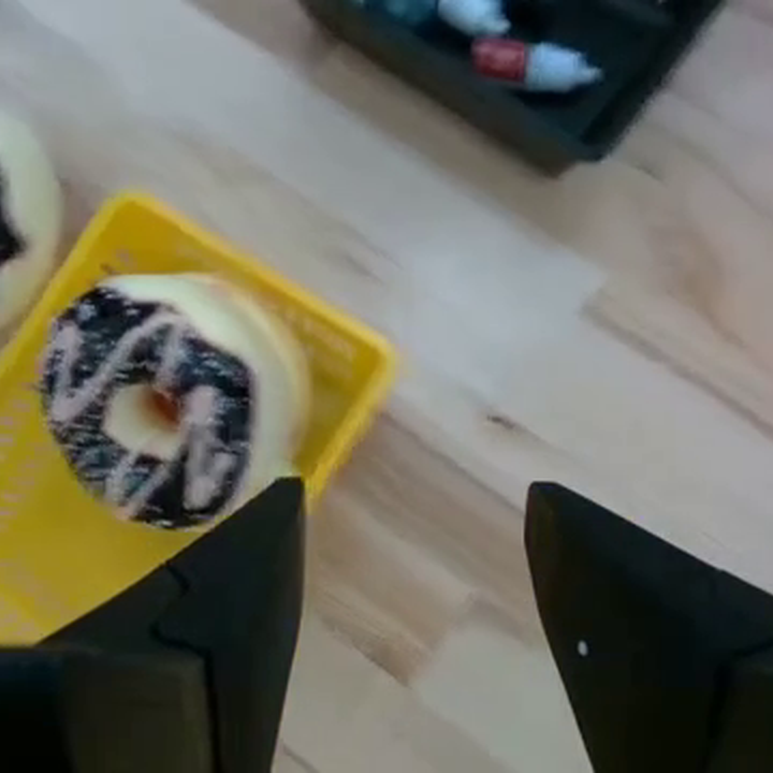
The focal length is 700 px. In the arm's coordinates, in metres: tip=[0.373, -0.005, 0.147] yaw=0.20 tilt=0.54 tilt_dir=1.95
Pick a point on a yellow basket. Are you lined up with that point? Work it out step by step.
Yellow basket: pixel (5, 555)
Going straight down, the gripper lands at: (427, 508)
Error right in the image ≈ -0.162 m
Error up in the image ≈ -0.017 m
Image right, in the arm's axes = (cos(yaw), sin(yaw)) = (cos(0.20), sin(0.20)) = (0.980, 0.199)
Image up, in the arm's axes = (-sin(yaw), cos(yaw)) = (-0.199, 0.980)
Move = error right · image right + error up · image up = -0.162 · (0.980, 0.199) + (-0.017) · (-0.199, 0.980) = (-0.155, -0.049) m
Goal = tip + move = (0.373, -0.005) + (-0.155, -0.049) = (0.218, -0.054) m
Length of the move = √((-0.155)² + (-0.049)²) = 0.163 m
Lined up (within 0.02 m)? 0.163 ≥ 0.02, so no
